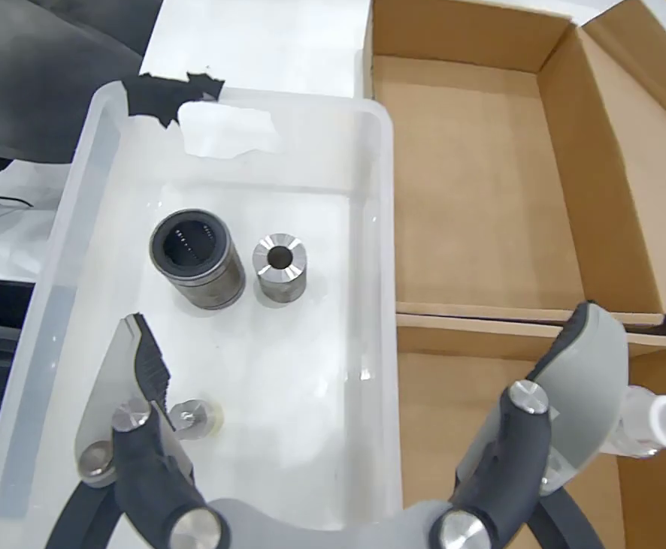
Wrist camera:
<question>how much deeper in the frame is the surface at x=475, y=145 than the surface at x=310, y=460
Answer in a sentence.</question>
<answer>Along the optical axis, the surface at x=475, y=145 is offset behind the surface at x=310, y=460 by 10.8 cm.</answer>
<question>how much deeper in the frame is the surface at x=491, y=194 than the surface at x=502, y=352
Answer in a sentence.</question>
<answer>Along the optical axis, the surface at x=491, y=194 is offset behind the surface at x=502, y=352 by 7.4 cm.</answer>
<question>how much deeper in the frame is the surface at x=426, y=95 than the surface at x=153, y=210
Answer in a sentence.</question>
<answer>Along the optical axis, the surface at x=426, y=95 is offset behind the surface at x=153, y=210 by 6.5 cm.</answer>
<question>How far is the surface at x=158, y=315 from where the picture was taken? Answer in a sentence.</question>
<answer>From where the picture was taken, the surface at x=158, y=315 is about 28.8 cm away.</answer>
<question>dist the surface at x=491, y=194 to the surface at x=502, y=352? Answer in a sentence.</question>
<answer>The distance separating the surface at x=491, y=194 and the surface at x=502, y=352 is roughly 15.9 cm.</answer>
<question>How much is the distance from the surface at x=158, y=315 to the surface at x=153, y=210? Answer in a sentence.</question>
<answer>The surface at x=158, y=315 and the surface at x=153, y=210 are 9.6 cm apart.</answer>
